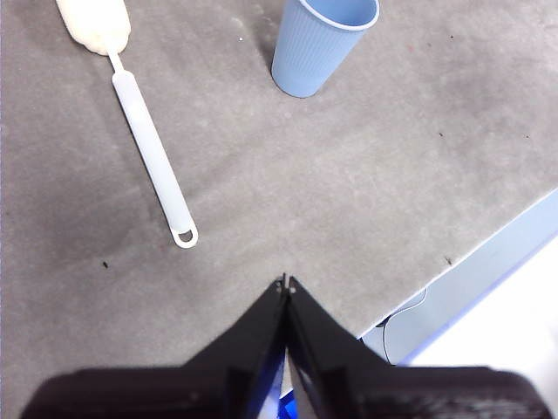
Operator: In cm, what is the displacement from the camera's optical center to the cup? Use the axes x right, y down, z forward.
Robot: (2.9, -15.2, 33.7)
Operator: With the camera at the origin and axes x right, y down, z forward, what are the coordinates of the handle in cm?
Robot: (-9.9, -2.2, 32.9)
